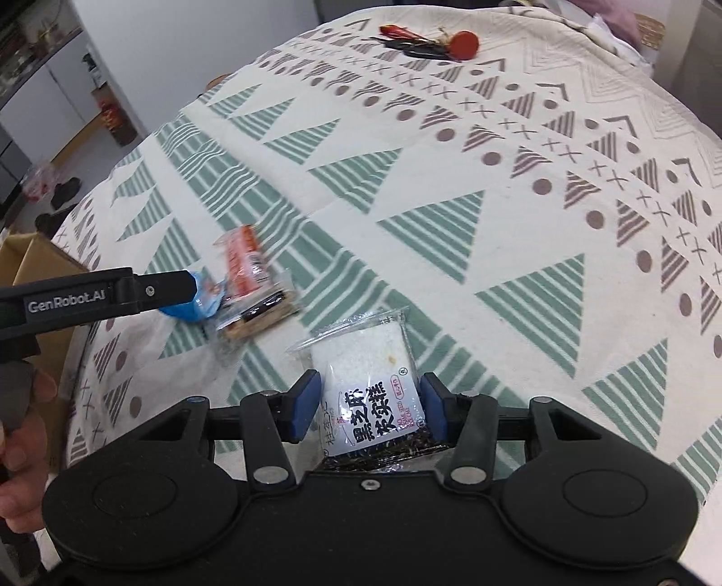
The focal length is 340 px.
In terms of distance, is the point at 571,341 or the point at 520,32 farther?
the point at 520,32

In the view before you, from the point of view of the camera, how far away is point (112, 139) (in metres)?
1.360

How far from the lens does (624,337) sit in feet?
0.523

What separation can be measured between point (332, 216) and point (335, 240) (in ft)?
0.075

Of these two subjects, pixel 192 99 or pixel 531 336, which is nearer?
pixel 531 336

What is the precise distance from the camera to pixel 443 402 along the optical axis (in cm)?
10.2

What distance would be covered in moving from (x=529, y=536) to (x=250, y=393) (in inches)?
6.99

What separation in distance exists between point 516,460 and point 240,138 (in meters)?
0.368

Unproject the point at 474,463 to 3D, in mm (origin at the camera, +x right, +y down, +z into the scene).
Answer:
(21, 34, 61)

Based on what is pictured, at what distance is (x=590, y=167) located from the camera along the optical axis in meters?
0.220

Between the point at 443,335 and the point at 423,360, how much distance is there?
0.018 meters

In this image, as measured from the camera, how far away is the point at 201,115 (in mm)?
360

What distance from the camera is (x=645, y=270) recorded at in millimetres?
173

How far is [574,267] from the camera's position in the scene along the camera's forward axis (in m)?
0.183

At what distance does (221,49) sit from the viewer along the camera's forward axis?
1.010 metres

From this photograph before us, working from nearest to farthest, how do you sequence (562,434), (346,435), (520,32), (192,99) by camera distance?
(562,434) < (346,435) < (520,32) < (192,99)

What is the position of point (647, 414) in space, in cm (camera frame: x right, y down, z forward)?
(16.3, 7.0, 13.8)

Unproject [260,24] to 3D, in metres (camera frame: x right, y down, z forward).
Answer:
(-0.468, -1.161, 1.033)

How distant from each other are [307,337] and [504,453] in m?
0.126

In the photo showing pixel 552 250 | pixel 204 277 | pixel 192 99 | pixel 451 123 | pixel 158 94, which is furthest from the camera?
pixel 192 99

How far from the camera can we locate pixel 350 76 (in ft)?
1.089

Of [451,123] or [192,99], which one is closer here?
[451,123]

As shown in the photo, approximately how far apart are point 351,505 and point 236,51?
5.162 ft
